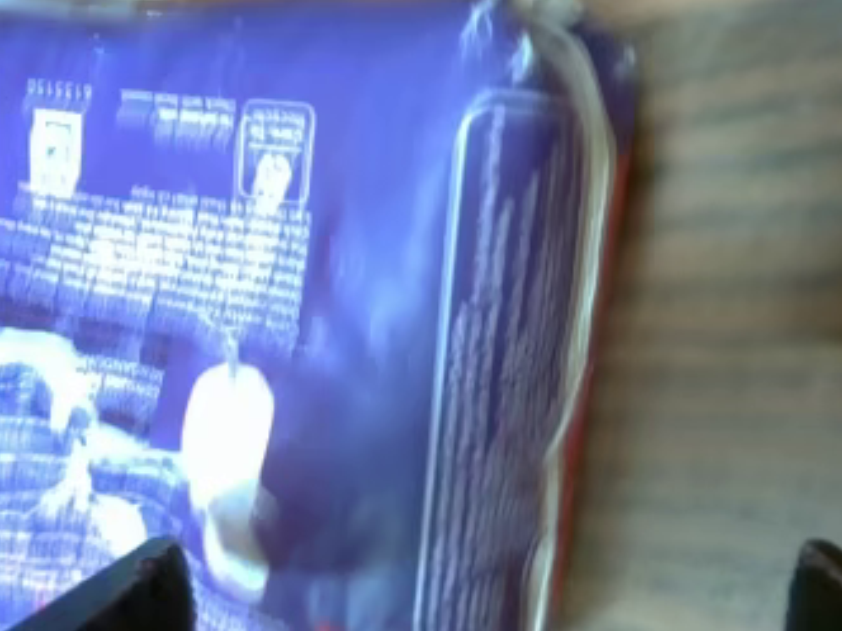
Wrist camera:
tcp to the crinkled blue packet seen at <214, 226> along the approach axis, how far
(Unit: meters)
0.025
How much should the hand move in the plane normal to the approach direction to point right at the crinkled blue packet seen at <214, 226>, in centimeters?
3.4 to the left, then 3.5 up
